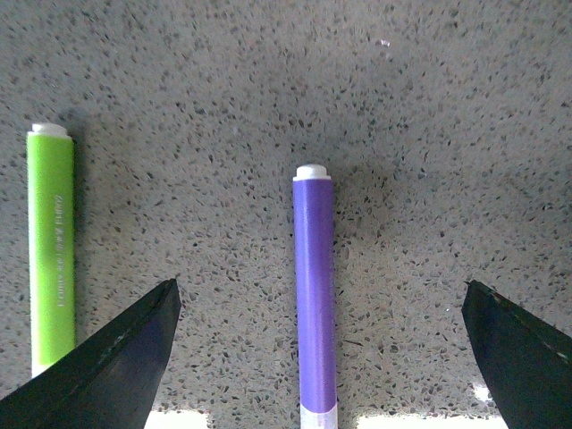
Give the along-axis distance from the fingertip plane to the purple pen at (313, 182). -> Around 47 millimeters.
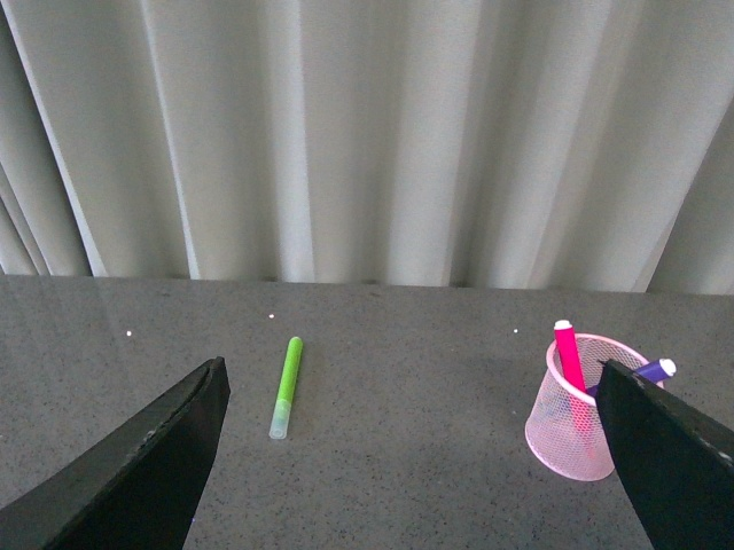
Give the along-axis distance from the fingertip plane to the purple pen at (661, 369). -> Around 200 millimeters.
